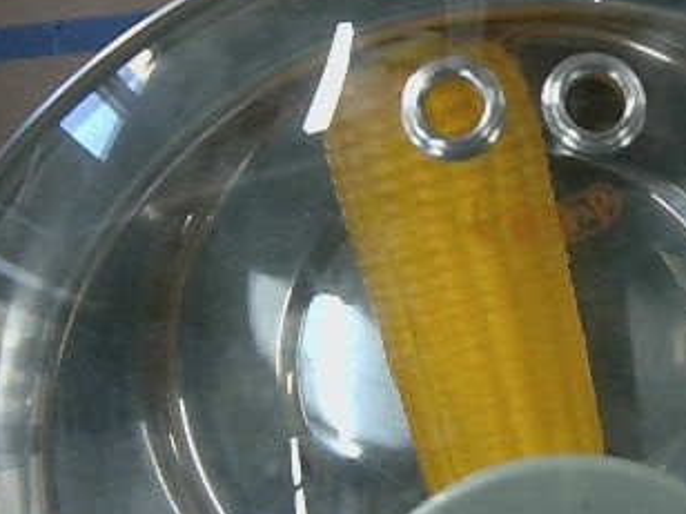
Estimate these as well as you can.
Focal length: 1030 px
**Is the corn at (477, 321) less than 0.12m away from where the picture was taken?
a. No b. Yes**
a. No

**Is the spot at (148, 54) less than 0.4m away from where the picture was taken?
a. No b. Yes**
b. Yes

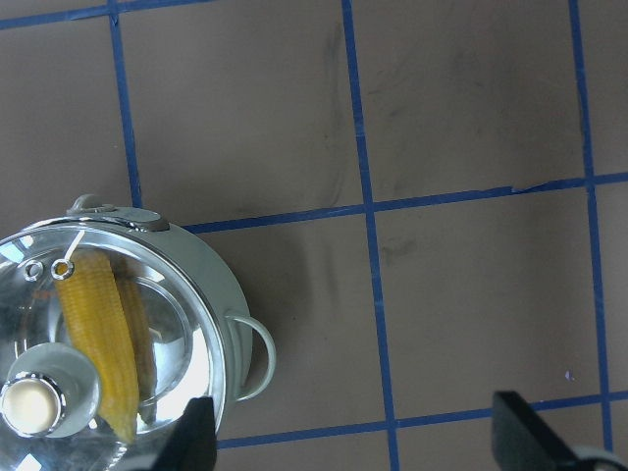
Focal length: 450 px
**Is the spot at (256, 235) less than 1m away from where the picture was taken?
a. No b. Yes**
b. Yes

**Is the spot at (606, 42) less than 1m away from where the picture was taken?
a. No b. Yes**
b. Yes

